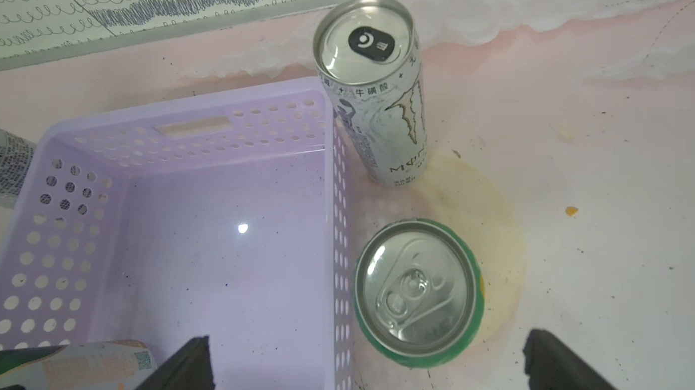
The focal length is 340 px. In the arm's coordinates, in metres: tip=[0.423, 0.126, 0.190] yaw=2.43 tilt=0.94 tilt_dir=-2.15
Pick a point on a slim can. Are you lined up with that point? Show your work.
Slim can: at (365, 38)
Spot straight below the gripper: (392, 349)
Error right in the picture ≈ -0.006 m
Error up in the picture ≈ 0.132 m
Picture right, in the arm's axes = (cos(yaw), sin(yaw)) = (cos(2.43), sin(2.43)) = (-0.757, 0.653)
Picture up, in the arm's axes = (-sin(yaw), cos(yaw)) = (-0.653, -0.757)
Move = error right × picture right + error up × picture up = -0.006 × (-0.757, 0.653) + 0.132 × (-0.653, -0.757) = (-0.082, -0.104) m
Target = tip + move = (0.423, 0.126) + (-0.082, -0.104) = (0.341, 0.022) m
Distance to move = √((-0.082)² + (-0.104)²) = 0.132 m
Lined up (within 0.02 m)? 0.132 ≥ 0.02, so no
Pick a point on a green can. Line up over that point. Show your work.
Green can: at (418, 285)
Spot straight below the gripper: (392, 349)
Error right in the picture ≈ 0.013 m
Error up in the picture ≈ 0.025 m
Picture right, in the arm's axes = (cos(yaw), sin(yaw)) = (cos(2.43), sin(2.43)) = (-0.757, 0.653)
Picture up, in the arm's axes = (-sin(yaw), cos(yaw)) = (-0.653, -0.757)
Move = error right × picture right + error up × picture up = 0.013 × (-0.757, 0.653) + 0.025 × (-0.653, -0.757) = (-0.026, -0.010) m
Target = tip + move = (0.423, 0.126) + (-0.026, -0.010) = (0.397, 0.116) m
Distance to move = √((-0.026)² + (-0.010)²) = 0.028 m
Already lined up (within 0.02 m)? 0.028 ≥ 0.02, so no
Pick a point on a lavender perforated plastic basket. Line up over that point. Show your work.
Lavender perforated plastic basket: at (178, 233)
Spot straight below the gripper: (392, 349)
Error right in the picture ≈ -0.213 m
Error up in the picture ≈ 0.087 m
Picture right, in the arm's axes = (cos(yaw), sin(yaw)) = (cos(2.43), sin(2.43)) = (-0.757, 0.653)
Picture up, in the arm's axes = (-sin(yaw), cos(yaw)) = (-0.653, -0.757)
Move = error right × picture right + error up × picture up = -0.213 × (-0.757, 0.653) + 0.087 × (-0.653, -0.757) = (0.104, -0.205) m
Target = tip + move = (0.423, 0.126) + (0.104, -0.205) = (0.527, -0.079) m
Distance to move = √(0.104² + (-0.205)²) = 0.230 m
Already lined up (within 0.02 m)? 0.230 ≥ 0.02, so no
